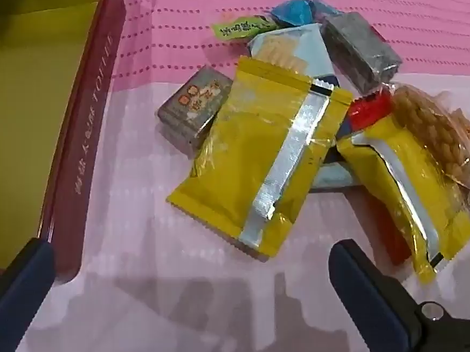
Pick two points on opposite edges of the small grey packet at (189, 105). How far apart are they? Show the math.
Actual size ≈ 3.0 cm
Edges: (172, 95), (213, 119)
Size in pixels = √((213 − 172)² + (119 − 95)²) = 48 px
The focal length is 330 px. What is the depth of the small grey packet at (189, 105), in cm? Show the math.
Depth = focal length × actual size / size in pixels = 330 × 3.0 / 48 = 20.6 cm
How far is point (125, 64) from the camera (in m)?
0.24
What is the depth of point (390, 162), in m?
0.16
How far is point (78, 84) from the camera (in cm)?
17.7
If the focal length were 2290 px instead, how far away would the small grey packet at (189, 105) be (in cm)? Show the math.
Depth = focal length × actual size / size in pixels = 2290 × 3.0 / 48 = 143.1 cm
